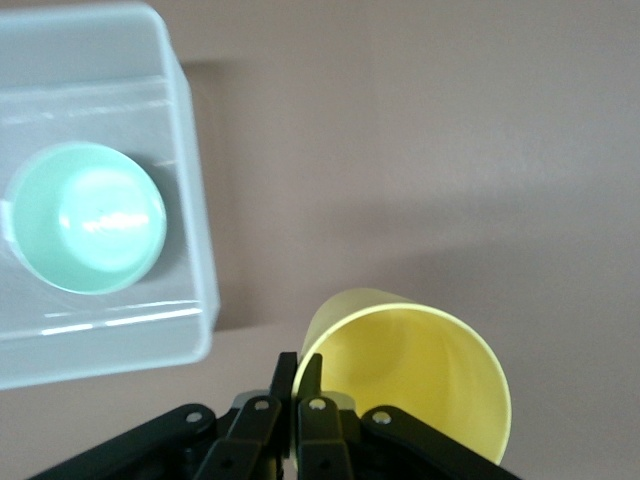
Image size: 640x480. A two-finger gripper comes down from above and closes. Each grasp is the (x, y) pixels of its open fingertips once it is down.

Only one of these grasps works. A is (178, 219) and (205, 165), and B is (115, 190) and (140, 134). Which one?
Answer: B

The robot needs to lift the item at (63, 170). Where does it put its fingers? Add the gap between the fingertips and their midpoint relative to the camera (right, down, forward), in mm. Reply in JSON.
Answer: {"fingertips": [[100, 261], [102, 299]], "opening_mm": 34, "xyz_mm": [-197, 32, 343]}

